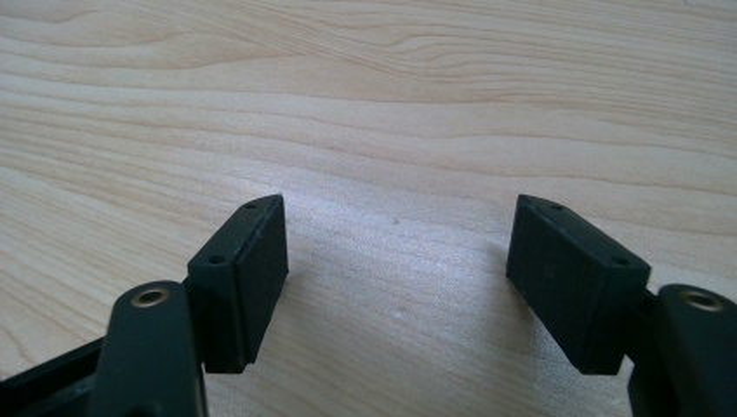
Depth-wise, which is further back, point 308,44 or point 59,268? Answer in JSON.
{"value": "point 308,44"}
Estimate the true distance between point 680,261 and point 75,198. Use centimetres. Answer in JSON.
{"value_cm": 21.3}
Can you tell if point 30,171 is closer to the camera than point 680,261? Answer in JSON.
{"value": false}
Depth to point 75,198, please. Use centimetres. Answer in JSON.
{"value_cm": 14.2}
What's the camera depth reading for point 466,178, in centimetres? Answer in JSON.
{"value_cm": 13.8}
